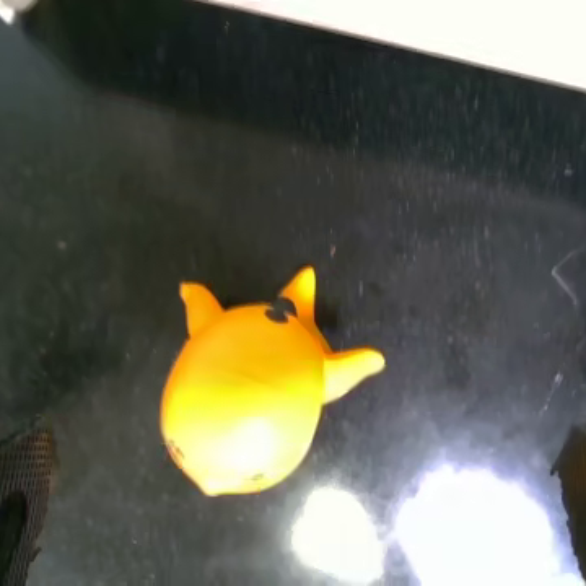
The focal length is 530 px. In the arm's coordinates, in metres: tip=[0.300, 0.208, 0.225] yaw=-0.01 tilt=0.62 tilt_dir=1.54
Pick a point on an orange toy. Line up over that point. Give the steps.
Orange toy: pixel (251, 399)
Spot straight below the gripper: (288, 437)
Error right in the image ≈ -0.012 m
Error up in the image ≈ 0.013 m
Image right, in the arm's axes = (cos(yaw), sin(yaw)) = (cos(-0.01), sin(-0.01)) = (1.000, -0.010)
Image up, in the arm's axes = (-sin(yaw), cos(yaw)) = (0.010, 1.000)
Move = error right × image right + error up × image up = -0.012 × (1.000, -0.010) + 0.013 × (0.010, 1.000) = (-0.012, 0.013) m
New position = tip + move = (0.300, 0.208) + (-0.012, 0.013) = (0.288, 0.221) m
Distance to move = √((-0.012)² + 0.013²) = 0.018 m
Already lined up (within 0.02 m)? 0.018 < 0.02, so yes
